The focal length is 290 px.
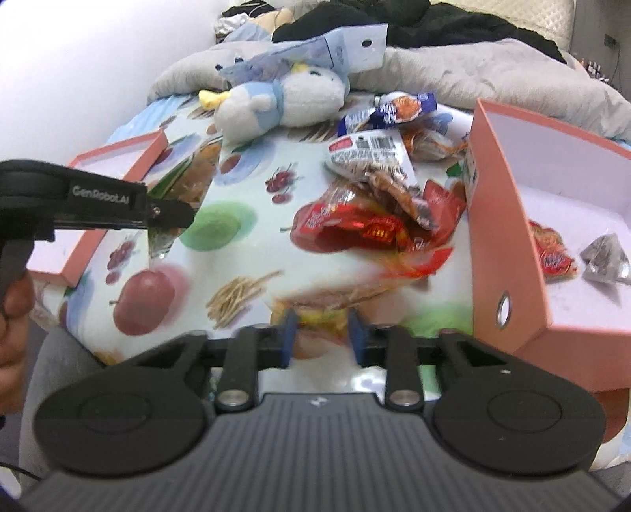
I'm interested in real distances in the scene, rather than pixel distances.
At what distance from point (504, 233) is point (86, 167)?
78.8cm

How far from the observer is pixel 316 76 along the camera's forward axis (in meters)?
0.425

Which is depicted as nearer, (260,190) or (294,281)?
(294,281)

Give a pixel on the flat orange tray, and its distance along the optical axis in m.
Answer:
(118, 157), 0.507 m

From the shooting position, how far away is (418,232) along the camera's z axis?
0.287 metres

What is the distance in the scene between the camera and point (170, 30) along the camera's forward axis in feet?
3.611

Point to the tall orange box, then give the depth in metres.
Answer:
(504, 220), 0.193 metres

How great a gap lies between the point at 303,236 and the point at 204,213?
0.143 metres

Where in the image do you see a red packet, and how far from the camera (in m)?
(552, 259), 0.244 m

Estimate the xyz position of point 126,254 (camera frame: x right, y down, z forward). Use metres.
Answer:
(-0.254, 0.013, 0.323)

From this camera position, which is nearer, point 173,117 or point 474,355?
point 474,355

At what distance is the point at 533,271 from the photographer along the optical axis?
0.434 ft

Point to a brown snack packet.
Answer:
[335, 299]

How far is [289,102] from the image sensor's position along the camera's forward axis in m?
0.425

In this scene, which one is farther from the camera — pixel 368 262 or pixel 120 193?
pixel 368 262

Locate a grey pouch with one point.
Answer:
(603,256)

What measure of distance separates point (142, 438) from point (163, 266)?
0.305 m

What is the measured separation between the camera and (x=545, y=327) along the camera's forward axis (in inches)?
4.27

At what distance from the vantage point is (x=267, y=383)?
0.713 ft

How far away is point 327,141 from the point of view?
45.2 centimetres

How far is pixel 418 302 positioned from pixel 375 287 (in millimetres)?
44

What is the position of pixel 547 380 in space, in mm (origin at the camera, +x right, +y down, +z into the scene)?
(57, 34, 51)
